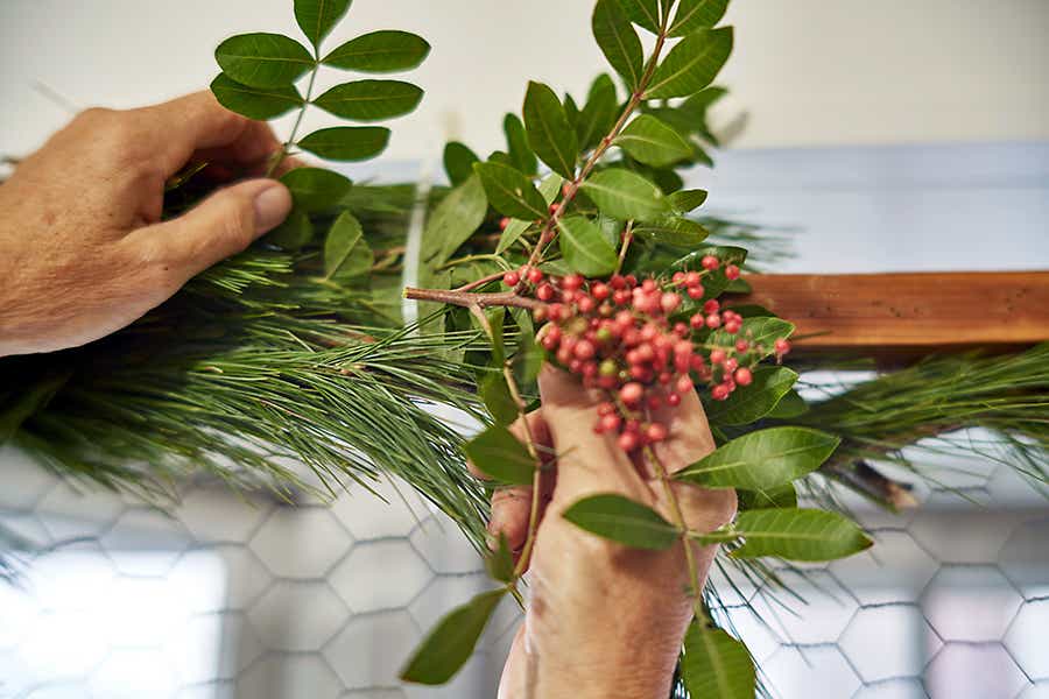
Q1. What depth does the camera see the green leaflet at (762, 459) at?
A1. 33.9 cm

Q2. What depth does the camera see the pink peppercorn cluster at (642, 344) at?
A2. 33.8 cm

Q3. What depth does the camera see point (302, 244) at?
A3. 46.9 cm

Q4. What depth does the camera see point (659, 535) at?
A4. 32.2 cm

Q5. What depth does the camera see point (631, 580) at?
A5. 32.9 cm

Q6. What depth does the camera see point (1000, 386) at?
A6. 47.1 cm

